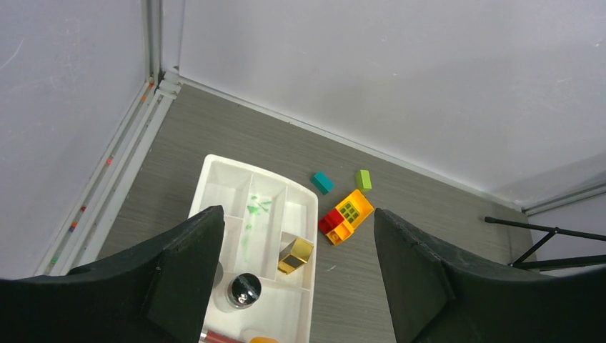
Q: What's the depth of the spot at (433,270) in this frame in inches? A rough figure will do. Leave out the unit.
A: 3
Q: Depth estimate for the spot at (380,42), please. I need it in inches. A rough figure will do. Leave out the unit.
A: 23
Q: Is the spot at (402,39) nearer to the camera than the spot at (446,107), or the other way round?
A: spot at (402,39)
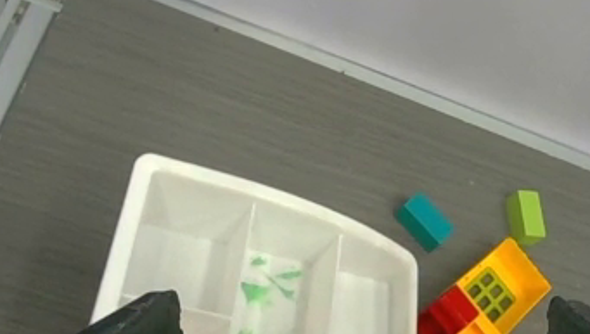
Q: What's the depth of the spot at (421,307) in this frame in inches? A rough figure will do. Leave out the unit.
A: 27
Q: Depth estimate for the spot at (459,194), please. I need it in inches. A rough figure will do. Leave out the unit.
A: 30
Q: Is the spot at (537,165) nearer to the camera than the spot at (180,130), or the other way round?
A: spot at (180,130)
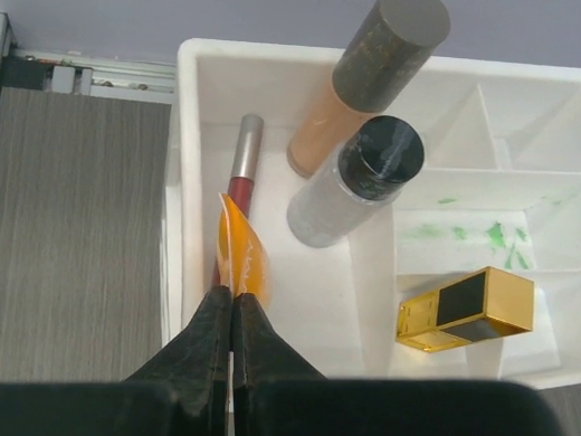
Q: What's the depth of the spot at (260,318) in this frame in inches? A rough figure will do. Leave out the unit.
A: 5
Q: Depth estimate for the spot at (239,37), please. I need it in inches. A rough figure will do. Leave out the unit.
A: 22
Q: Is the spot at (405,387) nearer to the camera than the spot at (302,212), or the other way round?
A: spot at (405,387)
